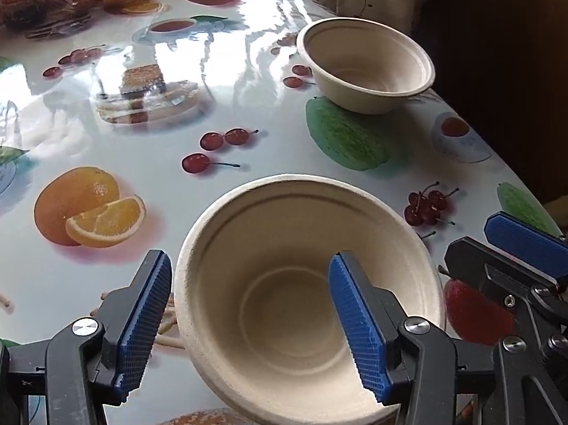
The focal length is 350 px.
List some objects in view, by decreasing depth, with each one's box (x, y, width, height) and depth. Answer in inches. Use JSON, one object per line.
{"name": "orange fruit", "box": [34, 167, 85, 79], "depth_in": 8.9}
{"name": "orange fruit", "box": [65, 196, 81, 52], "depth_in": 8.3}

